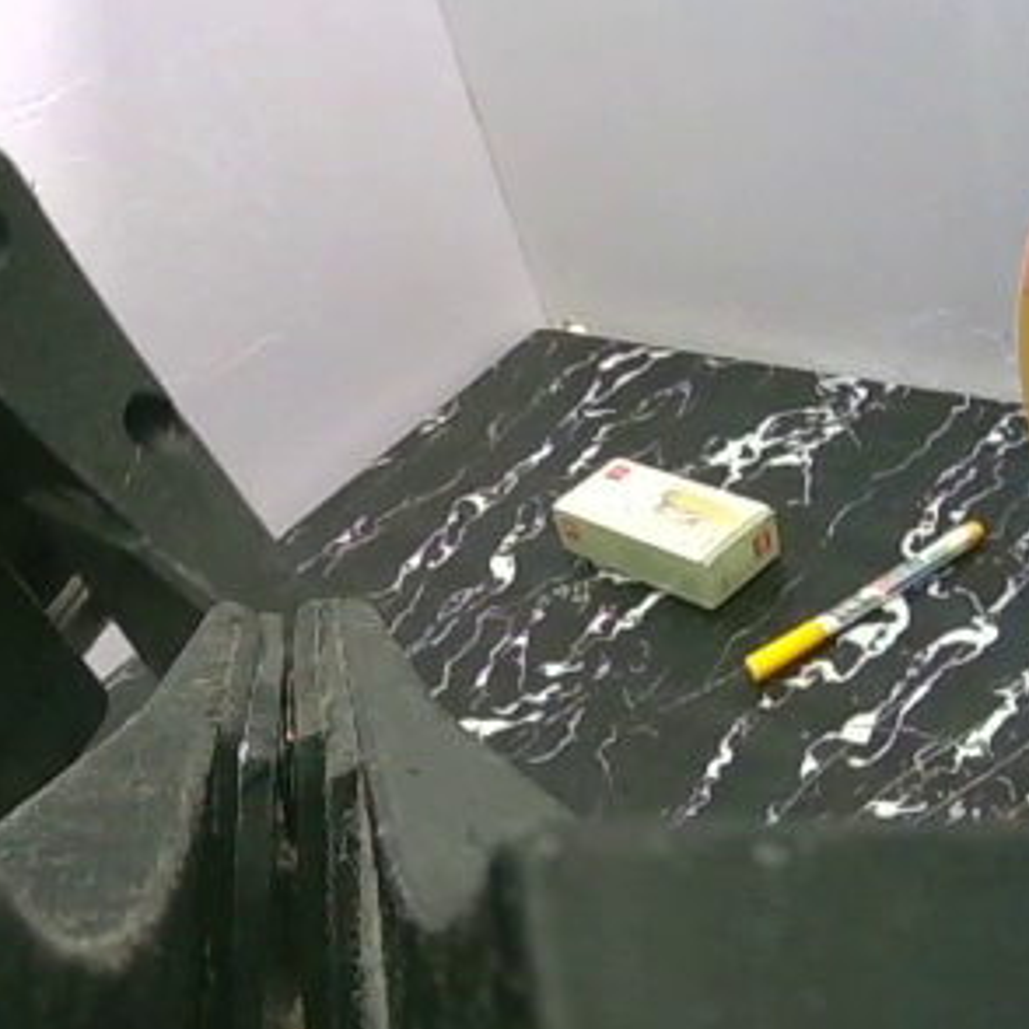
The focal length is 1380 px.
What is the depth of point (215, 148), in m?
0.883
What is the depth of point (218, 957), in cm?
8.9
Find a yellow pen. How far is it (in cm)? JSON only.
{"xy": [957, 544], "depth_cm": 67.3}
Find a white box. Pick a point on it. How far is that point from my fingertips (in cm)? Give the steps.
Where the fingertips would meet: at (249, 609), depth ≈ 14.9 cm
White box: at (684, 537), depth ≈ 70.9 cm
Ahead = object depth − fingertip depth = 70.9 − 14.9 = 56.0 cm
Right of the fingertips ≈ 19.3 cm
Down from the fingertips ≈ 2.6 cm
Distance = √(ahead² + right² + down²) = √(56.0² + 19.3² + 2.6²) = 59.3 cm
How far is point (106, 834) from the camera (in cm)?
8.4
